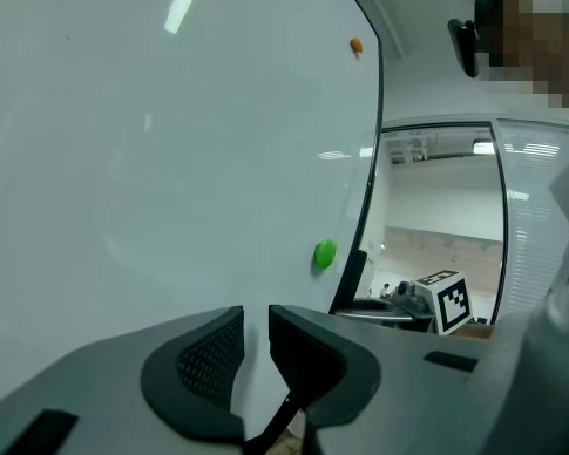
How long would a straight line from the spot at 373,90 to the spot at 235,156 be?
[A] 30.4 centimetres [B] 43.9 centimetres
A
What depth does the camera see the spot at 235,156 at?
[A] 20.2 centimetres [B] 9.7 centimetres
B
Is the spot at 374,238 nearer to the camera than the spot at 168,204, or the other way round?
[A] the spot at 168,204 [B] the spot at 374,238
A
